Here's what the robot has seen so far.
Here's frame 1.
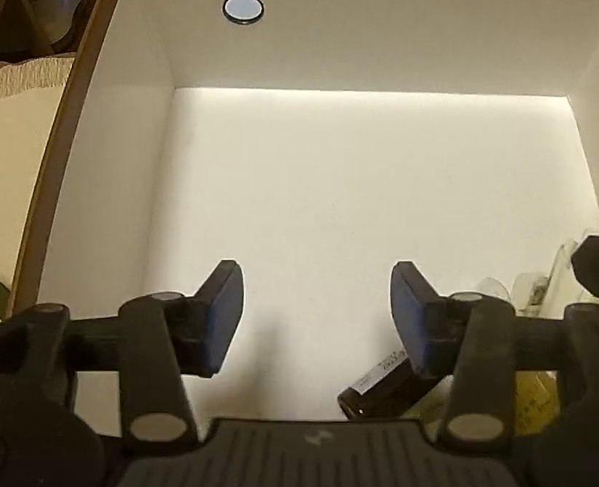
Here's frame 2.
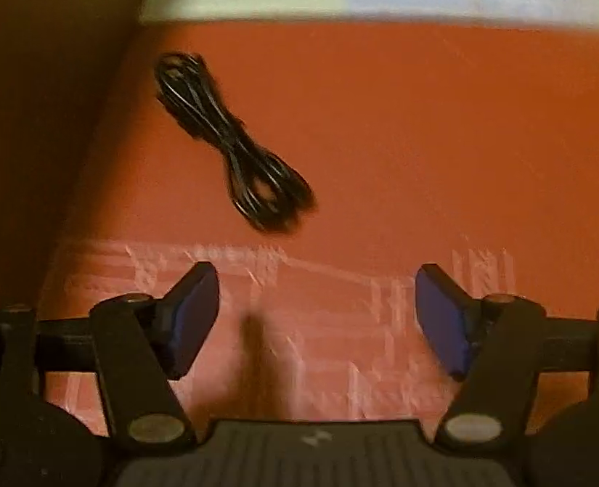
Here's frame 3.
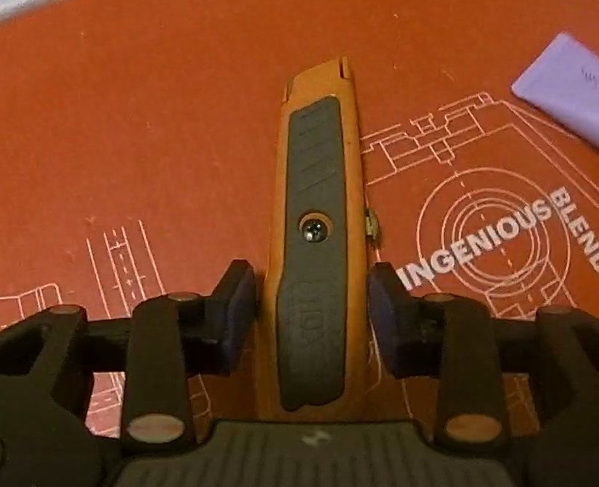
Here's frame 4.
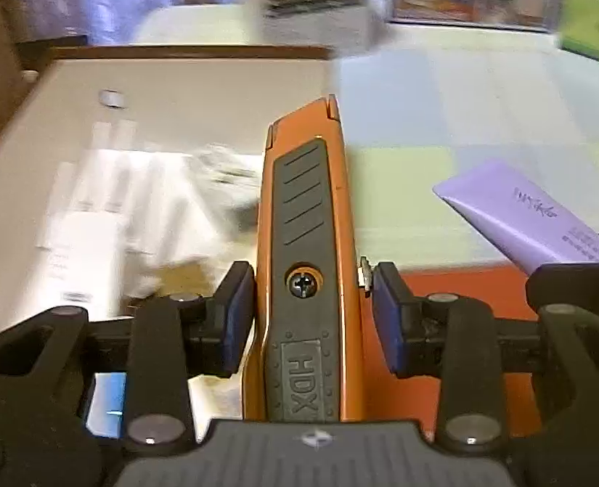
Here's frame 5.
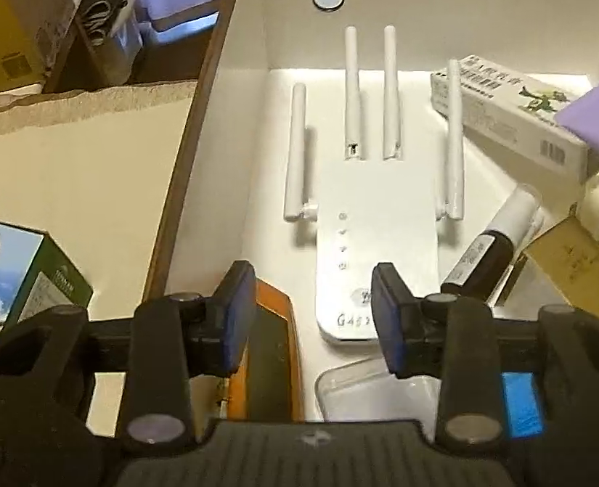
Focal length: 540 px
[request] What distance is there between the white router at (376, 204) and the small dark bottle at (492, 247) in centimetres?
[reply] 6.5 centimeters
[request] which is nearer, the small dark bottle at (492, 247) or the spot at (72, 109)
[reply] the small dark bottle at (492, 247)
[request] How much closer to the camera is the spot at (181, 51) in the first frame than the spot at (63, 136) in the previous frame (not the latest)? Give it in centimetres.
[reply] 18.2 centimeters
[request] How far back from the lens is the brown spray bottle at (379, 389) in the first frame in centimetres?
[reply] 21.8 centimeters
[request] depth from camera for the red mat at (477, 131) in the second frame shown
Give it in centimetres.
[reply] 23.0 centimeters
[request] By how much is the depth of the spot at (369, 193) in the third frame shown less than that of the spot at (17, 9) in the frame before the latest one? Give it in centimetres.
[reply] 129.8 centimeters
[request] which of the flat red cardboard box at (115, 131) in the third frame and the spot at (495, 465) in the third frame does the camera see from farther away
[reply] the flat red cardboard box at (115, 131) in the third frame
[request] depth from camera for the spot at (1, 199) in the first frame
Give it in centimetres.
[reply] 59.7 centimeters
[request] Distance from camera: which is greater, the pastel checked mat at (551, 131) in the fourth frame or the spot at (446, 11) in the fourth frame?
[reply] the spot at (446, 11) in the fourth frame
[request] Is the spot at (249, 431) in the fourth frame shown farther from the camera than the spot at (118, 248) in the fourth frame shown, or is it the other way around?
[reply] the spot at (118, 248) in the fourth frame shown
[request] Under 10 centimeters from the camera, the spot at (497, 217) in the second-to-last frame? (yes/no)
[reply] no
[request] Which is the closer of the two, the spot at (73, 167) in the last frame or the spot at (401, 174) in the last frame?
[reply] the spot at (401, 174) in the last frame
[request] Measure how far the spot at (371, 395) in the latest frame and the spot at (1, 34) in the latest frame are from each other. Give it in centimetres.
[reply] 87.4 centimeters
